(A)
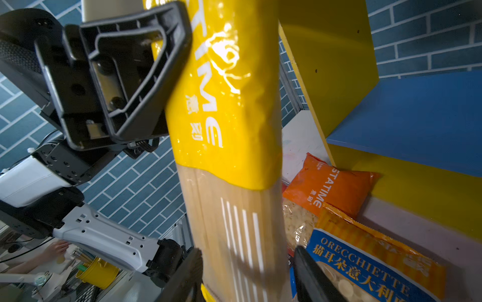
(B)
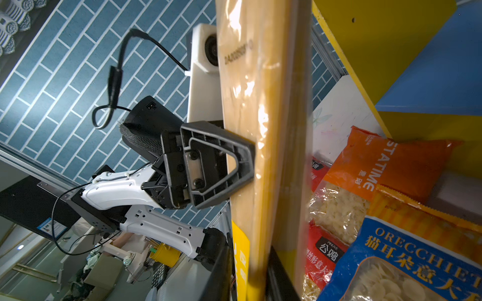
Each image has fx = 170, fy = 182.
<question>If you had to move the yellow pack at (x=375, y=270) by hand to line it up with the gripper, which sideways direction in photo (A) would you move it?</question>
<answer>left</answer>
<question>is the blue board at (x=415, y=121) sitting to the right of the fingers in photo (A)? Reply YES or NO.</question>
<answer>YES.</answer>
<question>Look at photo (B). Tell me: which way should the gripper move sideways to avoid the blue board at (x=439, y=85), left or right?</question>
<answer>left</answer>
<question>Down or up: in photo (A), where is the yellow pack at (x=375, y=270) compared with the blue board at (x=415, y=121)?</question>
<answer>down</answer>
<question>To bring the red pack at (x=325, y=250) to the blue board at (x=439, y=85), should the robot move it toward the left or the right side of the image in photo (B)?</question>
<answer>right</answer>
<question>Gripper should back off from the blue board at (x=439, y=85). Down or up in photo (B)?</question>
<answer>down</answer>
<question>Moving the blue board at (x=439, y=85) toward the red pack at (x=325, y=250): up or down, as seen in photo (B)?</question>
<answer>down</answer>
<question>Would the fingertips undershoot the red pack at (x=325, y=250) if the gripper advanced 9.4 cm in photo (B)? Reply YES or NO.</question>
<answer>YES.</answer>
